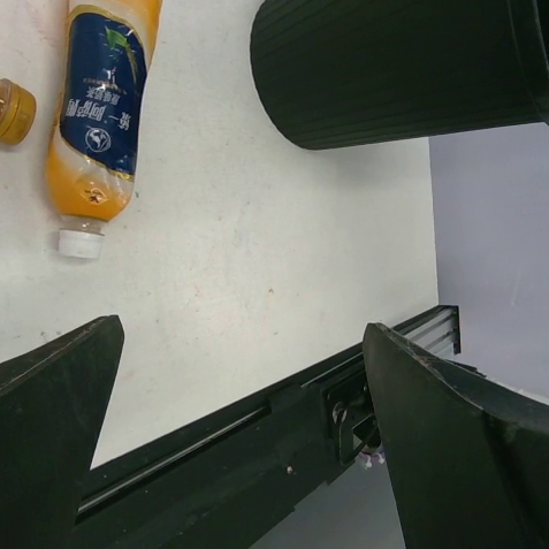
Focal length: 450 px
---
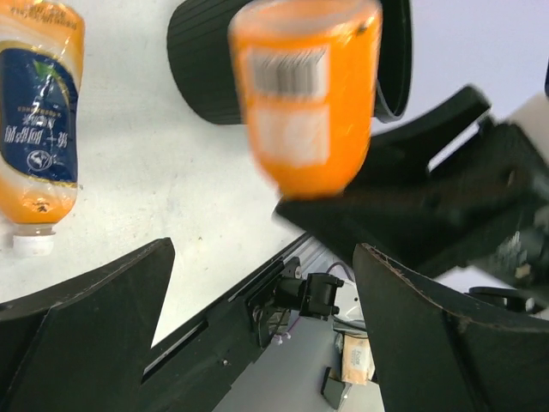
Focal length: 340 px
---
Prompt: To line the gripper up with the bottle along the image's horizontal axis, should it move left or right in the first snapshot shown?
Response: Left

